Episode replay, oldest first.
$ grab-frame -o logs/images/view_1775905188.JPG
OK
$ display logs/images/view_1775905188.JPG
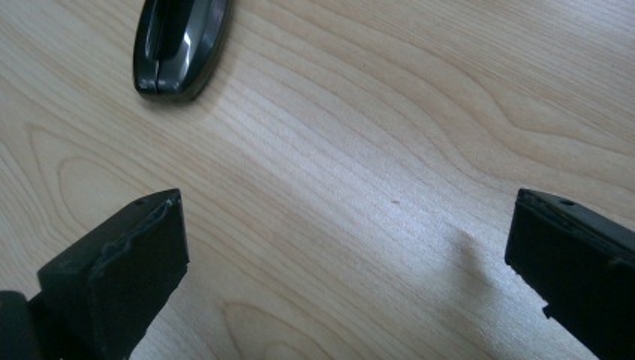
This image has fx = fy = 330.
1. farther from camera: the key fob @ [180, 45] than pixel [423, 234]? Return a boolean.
True
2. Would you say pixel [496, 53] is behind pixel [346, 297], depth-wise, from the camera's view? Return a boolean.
True
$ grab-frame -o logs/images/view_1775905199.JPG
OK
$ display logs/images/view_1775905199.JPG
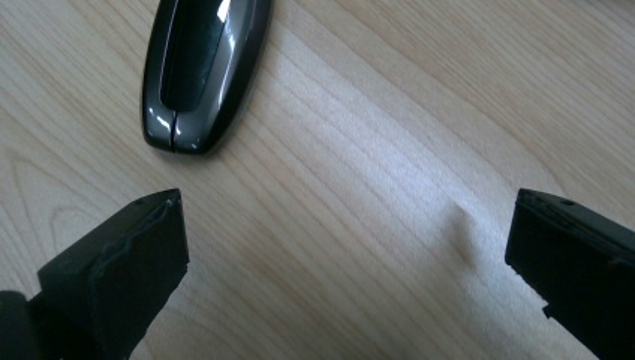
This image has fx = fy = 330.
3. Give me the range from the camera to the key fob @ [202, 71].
11.1 centimetres
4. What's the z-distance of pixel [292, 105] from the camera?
12.4 centimetres
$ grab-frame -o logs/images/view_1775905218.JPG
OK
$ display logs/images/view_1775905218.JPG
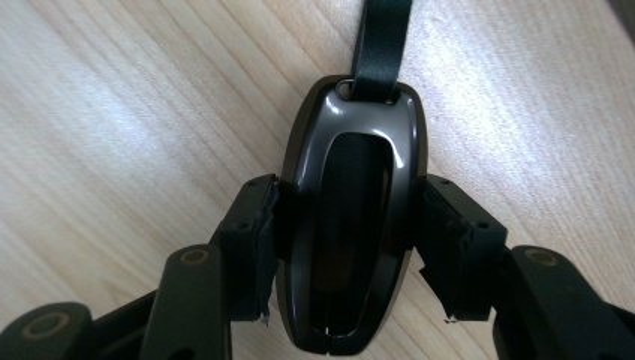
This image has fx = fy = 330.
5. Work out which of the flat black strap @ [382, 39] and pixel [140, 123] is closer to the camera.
The flat black strap @ [382, 39]
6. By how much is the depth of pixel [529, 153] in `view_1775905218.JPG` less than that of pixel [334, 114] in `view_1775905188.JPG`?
3.6 centimetres
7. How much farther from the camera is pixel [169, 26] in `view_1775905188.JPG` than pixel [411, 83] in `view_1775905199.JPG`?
2.1 centimetres
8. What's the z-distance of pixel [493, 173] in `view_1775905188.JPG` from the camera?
12.3 centimetres
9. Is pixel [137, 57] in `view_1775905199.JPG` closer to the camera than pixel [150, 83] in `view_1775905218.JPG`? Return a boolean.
False
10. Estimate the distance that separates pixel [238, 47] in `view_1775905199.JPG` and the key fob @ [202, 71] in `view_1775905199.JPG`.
1.5 centimetres
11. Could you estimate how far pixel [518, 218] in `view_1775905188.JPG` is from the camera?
8.1 centimetres
